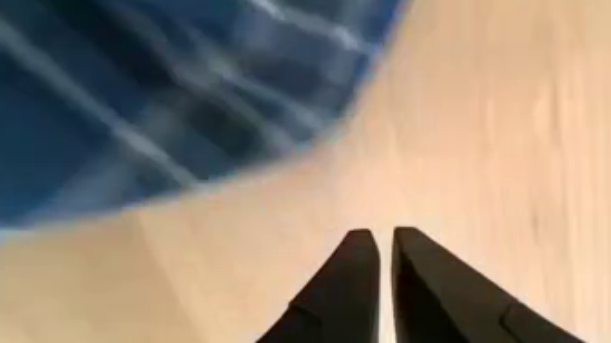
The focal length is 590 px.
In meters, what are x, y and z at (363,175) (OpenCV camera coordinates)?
(0.013, 0.001, 0.127)

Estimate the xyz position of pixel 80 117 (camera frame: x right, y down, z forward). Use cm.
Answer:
(-3.9, -1.0, 10.4)

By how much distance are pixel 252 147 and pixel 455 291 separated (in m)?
0.053

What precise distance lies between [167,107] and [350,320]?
0.057 meters

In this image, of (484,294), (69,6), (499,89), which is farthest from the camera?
(499,89)

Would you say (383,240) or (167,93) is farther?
(383,240)

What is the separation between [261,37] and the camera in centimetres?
10.7

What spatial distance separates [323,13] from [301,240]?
0.162ft

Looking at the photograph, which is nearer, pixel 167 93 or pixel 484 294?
pixel 484 294

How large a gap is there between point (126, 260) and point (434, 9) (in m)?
0.079

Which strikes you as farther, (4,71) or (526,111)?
(526,111)

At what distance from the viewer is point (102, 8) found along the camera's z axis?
0.335ft

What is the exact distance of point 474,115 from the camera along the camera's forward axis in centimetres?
12.6

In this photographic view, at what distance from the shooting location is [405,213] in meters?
0.135

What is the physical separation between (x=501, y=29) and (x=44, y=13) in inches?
3.37

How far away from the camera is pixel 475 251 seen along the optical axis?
0.477ft

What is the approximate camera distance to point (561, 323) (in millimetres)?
167

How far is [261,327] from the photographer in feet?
0.453

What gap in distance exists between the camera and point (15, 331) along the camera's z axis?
0.123m

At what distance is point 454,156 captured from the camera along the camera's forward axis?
130mm

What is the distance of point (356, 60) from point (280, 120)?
19 mm

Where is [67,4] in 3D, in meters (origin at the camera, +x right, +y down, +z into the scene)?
(-0.040, -0.028, 0.100)

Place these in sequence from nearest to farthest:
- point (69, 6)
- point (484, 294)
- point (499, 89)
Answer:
point (484, 294), point (69, 6), point (499, 89)
